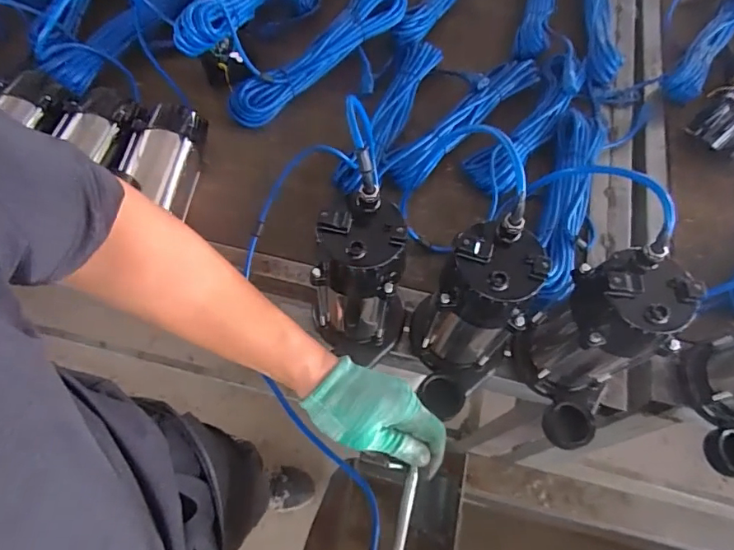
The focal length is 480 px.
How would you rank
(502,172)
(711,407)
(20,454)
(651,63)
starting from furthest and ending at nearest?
(651,63) → (502,172) → (711,407) → (20,454)

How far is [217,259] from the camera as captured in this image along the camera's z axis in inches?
16.33

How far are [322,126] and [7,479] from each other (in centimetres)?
71.2

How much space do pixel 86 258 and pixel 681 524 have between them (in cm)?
66.8

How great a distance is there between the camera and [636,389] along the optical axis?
25.32 inches

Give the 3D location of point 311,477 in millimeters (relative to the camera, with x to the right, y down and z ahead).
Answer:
(-144, 524, 1250)

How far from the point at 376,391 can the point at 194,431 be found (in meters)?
0.235

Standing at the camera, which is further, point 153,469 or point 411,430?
point 411,430

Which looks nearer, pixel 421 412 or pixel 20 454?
pixel 20 454

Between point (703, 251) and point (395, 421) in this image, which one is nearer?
point (395, 421)

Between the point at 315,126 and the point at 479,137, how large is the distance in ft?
0.900

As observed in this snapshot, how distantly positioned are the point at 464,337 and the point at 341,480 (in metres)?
0.228

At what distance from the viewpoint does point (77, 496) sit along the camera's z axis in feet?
0.834

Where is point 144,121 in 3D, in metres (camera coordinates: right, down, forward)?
(-0.317, -0.218, 0.683)

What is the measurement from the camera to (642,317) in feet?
1.419

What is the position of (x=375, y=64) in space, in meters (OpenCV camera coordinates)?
(0.014, -0.379, 0.871)

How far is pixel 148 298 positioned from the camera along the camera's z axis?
394mm

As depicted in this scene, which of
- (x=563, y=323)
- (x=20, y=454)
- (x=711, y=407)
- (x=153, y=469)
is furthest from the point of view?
(x=711, y=407)

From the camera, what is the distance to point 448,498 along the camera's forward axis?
547 mm

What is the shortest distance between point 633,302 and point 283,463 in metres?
1.077

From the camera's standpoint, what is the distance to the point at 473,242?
450 millimetres

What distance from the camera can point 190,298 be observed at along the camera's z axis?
399 mm

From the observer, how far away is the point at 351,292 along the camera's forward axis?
1.593 ft
